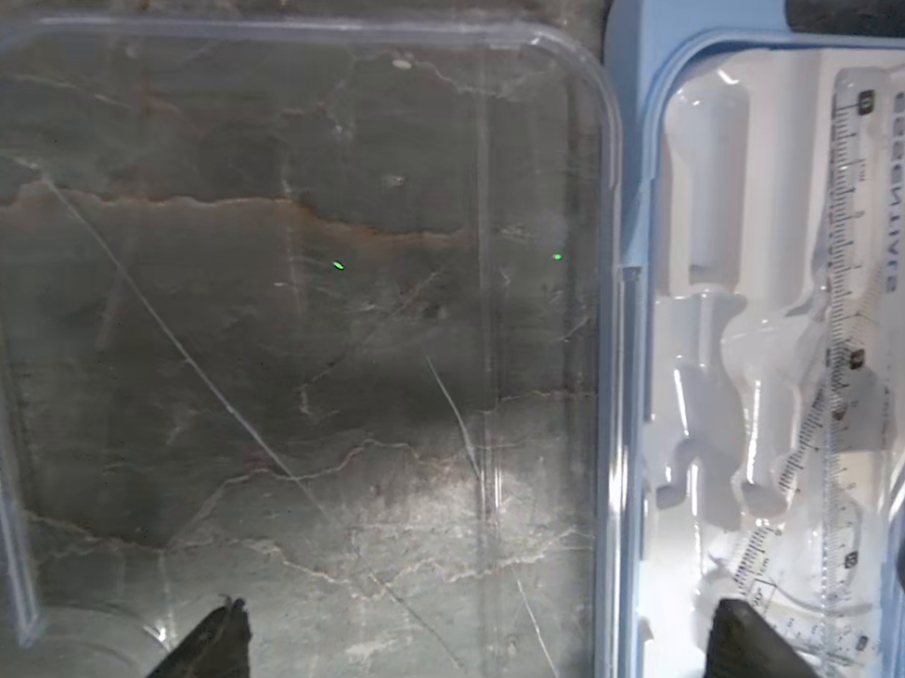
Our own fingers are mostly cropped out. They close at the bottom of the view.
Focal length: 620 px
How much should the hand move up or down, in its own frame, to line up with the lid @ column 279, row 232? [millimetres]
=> 50 mm up.
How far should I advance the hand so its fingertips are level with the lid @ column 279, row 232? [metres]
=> About 0.038 m.
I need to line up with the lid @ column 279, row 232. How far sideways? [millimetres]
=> 34 mm left.
